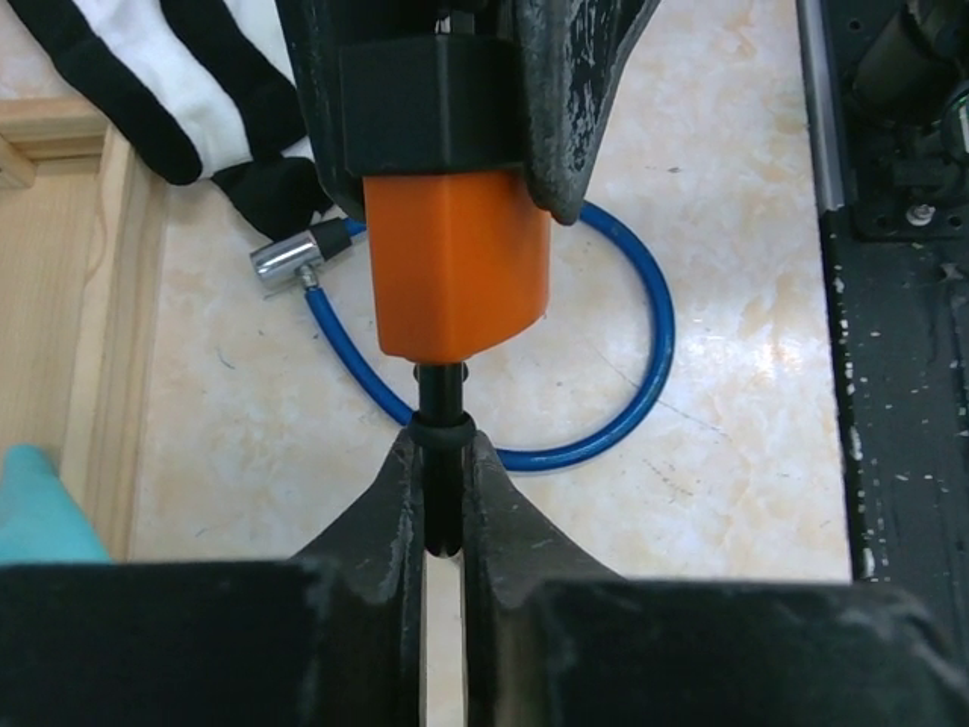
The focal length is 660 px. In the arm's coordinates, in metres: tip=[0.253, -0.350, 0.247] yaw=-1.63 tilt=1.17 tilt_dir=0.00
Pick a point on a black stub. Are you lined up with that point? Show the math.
Black stub: pixel (442, 391)
Going straight down, the gripper lands at: (446, 448)
Error right in the image ≈ 0.006 m
Error up in the image ≈ 0.002 m
Image right, in the arm's axes = (cos(yaw), sin(yaw)) = (cos(-1.63), sin(-1.63)) = (-0.059, -0.998)
Image up, in the arm's axes = (-sin(yaw), cos(yaw)) = (0.998, -0.059)
Move = error right * image right + error up * image up = 0.006 * (-0.059, -0.998) + 0.002 * (0.998, -0.059) = (0.002, -0.006) m
Goal = tip + move = (0.253, -0.350) + (0.002, -0.006) = (0.255, -0.356) m
Distance to move = sqrt(0.002^2 + (-0.006)^2) = 0.006 m
Lined up (within 0.02 m)? 0.006 < 0.02, so yes
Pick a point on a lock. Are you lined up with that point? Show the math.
Lock: pixel (285, 261)
Going straight down, the gripper lands at: (446, 448)
Error right in the image ≈ -0.127 m
Error up in the image ≈ 0.149 m
Image right, in the arm's axes = (cos(yaw), sin(yaw)) = (cos(-1.63), sin(-1.63)) = (-0.059, -0.998)
Image up, in the arm's axes = (-sin(yaw), cos(yaw)) = (0.998, -0.059)
Move = error right * image right + error up * image up = -0.127 * (-0.059, -0.998) + 0.149 * (0.998, -0.059) = (0.156, 0.118) m
Goal = tip + move = (0.253, -0.350) + (0.156, 0.118) = (0.409, -0.232) m
Distance to move = sqrt(0.156^2 + 0.118^2) = 0.196 m
Lined up (within 0.02 m)? 0.196 >= 0.02, so no
